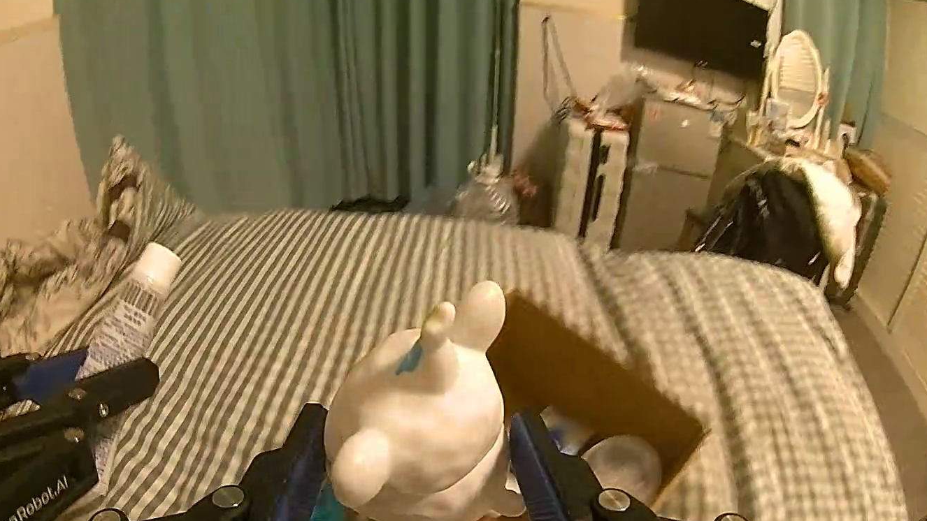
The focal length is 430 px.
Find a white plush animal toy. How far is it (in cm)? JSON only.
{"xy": [415, 445], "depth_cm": 9.2}
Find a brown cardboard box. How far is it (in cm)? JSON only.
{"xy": [544, 366], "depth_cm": 38.8}
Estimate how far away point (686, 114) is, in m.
1.426
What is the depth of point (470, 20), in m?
1.778
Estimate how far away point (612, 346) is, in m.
0.463
